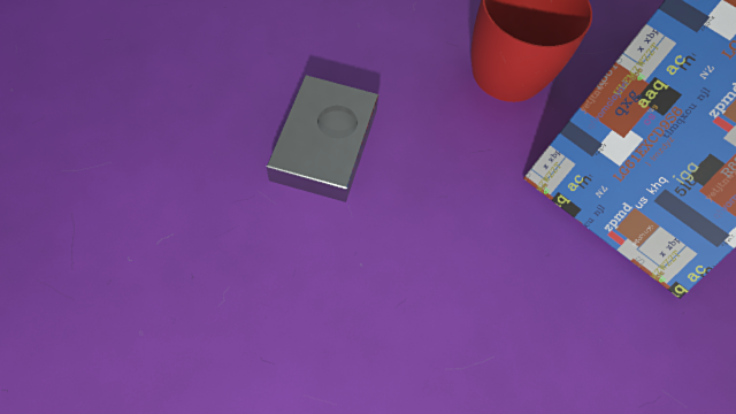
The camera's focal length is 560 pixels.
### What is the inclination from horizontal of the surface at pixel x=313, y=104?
approx. 0°

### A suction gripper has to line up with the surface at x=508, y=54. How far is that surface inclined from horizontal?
approx. 88°

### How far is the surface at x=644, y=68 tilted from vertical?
approx. 41°

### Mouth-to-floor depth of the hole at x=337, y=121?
approx. 0.005 metres

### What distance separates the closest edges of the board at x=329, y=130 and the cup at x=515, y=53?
approx. 0.061 metres

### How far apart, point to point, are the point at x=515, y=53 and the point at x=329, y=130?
approx. 0.107 metres

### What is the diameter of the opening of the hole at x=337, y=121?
approx. 0.022 metres

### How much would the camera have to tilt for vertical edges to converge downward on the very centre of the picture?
approx. 27°

